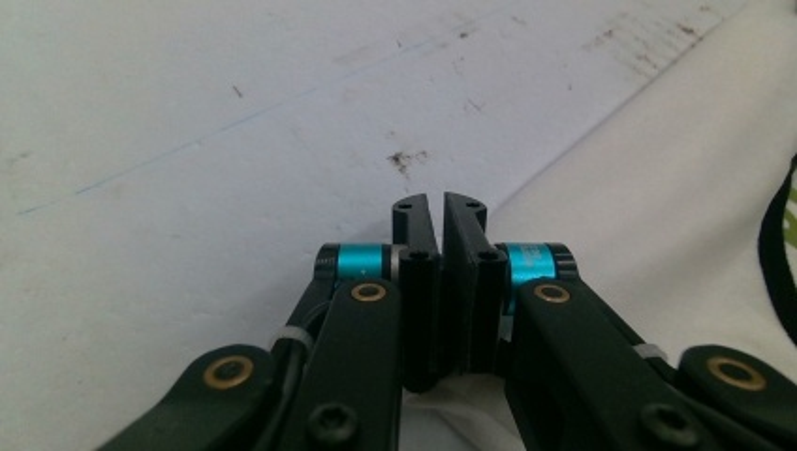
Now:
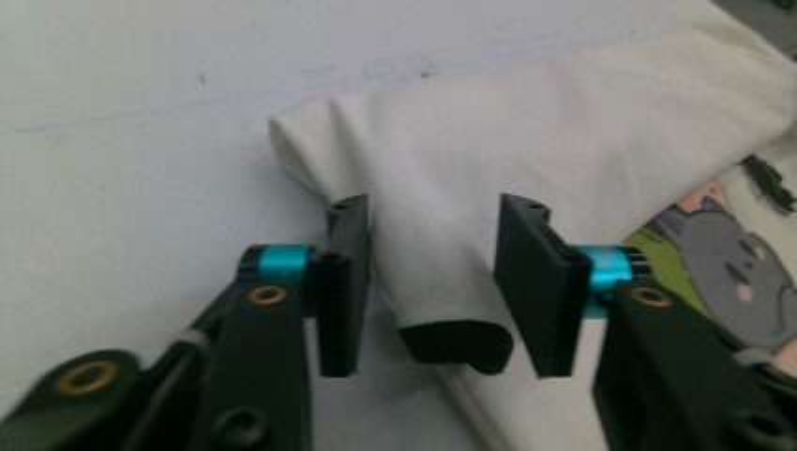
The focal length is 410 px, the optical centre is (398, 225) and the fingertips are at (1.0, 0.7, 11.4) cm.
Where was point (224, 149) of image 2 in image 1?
[283, 166]
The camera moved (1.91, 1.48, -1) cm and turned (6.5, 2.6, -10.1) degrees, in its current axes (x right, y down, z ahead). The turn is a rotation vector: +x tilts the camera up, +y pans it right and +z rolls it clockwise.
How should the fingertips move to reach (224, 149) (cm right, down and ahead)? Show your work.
Match in image 1: (283, 166)
Lens distortion: small
With the camera's turn undone = (283, 166) rotated by (-6.5, -2.6, 10.1) degrees = (272, 191)
Parallax in x = 272 − 224 = 48 px
Pixels from centre = 272 − 398 = -126 px
Depth = (focal length × move right − pixels from centre × move ahead) ÷ parallax = (410 × 1.91 − (-126) × (-1)) ÷ 48 = (783.1 − 126) ÷ 48 = 657.1 ÷ 48 = 13.7 cm
Right of the camera = (x − centre x) × depth ÷ focal length = (224 − 398) × 13.7 ÷ 410 = -5.8 cm
Down from the camera = (y − centre y) × depth ÷ focal length = (149 − 225) × 13.7 ÷ 410 = -2.5 cm
From the fingertips = (right, down, depth) − fingertips = (-5.8, -2.5, 13.7) − (1.0, 0.7, 11.4) = (-6.8, -3.2, 2.3) cm
Between the fingers? no
